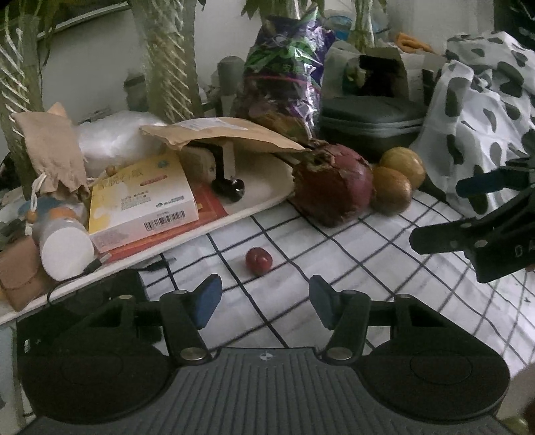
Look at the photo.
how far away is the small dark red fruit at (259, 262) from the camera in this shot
Roughly 18.7 centimeters
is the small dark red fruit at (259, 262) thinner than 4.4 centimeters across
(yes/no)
Yes
